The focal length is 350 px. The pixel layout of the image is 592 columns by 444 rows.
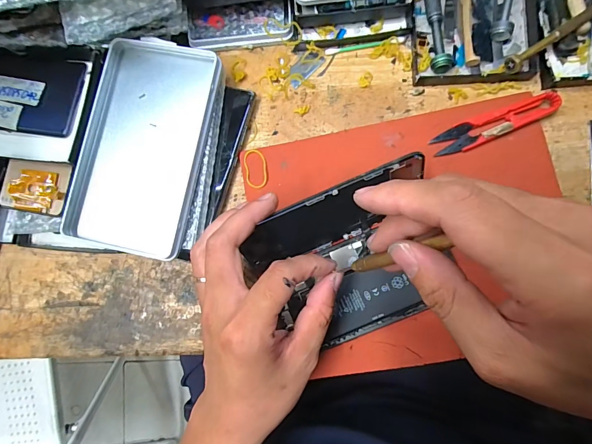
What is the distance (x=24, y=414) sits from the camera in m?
0.604

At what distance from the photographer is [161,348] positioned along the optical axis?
310mm

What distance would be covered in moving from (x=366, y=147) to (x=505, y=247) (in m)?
0.201

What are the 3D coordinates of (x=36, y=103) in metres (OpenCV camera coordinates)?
(-0.235, -0.107, 0.306)

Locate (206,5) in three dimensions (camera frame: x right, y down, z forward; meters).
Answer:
(-0.081, -0.194, 0.311)

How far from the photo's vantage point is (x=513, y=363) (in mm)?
145

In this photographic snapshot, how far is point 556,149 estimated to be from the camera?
30.1 cm

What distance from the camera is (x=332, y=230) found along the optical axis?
0.989 ft

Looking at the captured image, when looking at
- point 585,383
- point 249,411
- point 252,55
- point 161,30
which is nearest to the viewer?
point 585,383

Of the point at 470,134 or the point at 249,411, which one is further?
the point at 470,134

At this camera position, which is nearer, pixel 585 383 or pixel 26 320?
pixel 585 383

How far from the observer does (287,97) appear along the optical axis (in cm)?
32.7

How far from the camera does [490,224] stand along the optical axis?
0.127 meters

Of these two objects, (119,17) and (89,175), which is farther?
(89,175)

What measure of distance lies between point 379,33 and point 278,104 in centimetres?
11.2

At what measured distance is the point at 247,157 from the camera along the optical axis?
31.7 cm

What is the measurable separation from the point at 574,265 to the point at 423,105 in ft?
0.759

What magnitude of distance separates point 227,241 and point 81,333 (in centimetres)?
20.5

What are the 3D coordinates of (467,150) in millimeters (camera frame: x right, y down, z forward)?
(144, -60, 302)

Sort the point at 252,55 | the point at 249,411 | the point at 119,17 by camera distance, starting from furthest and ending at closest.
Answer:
the point at 252,55
the point at 119,17
the point at 249,411

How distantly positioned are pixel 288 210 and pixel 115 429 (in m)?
1.053

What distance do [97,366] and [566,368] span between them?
1.176 m

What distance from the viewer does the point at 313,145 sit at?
0.315 metres
